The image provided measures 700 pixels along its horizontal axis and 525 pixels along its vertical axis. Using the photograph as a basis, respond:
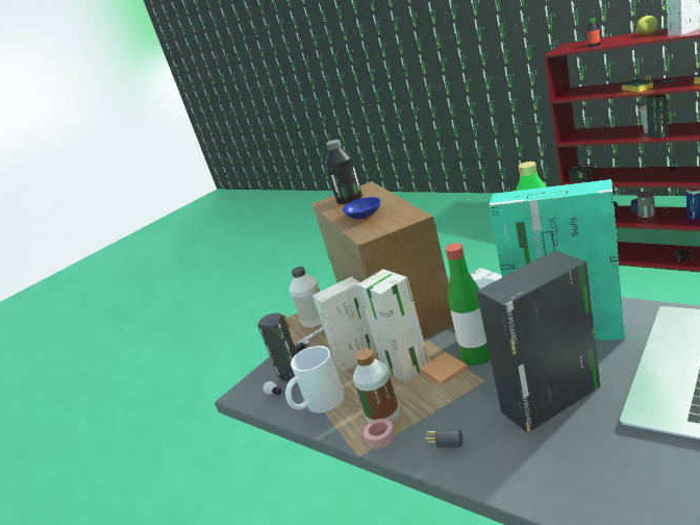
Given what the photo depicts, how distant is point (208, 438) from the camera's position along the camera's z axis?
254.3 centimetres

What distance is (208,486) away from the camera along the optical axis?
7.463 feet

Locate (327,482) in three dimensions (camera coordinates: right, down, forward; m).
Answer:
(-0.078, 0.781, 2.118)

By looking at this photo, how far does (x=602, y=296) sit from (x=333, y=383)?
497mm

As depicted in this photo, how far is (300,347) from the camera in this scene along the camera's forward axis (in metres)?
1.295

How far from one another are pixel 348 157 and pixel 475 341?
489 millimetres

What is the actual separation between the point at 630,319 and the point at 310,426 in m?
0.618

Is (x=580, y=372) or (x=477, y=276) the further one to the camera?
(x=477, y=276)

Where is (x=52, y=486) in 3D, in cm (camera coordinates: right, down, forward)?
(-122.8, 93.0, 254.6)

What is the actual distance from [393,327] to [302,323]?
38.7cm

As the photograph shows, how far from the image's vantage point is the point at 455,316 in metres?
1.049

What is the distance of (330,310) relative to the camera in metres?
1.129

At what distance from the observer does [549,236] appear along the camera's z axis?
98.4 centimetres

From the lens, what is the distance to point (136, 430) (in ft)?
8.988

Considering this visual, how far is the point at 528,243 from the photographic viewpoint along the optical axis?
3.288 feet

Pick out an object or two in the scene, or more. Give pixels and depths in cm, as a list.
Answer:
- bowl [360, 206]: 124.6 cm
- bottle [304, 297]: 134.3 cm
- box [541, 338]: 85.1 cm
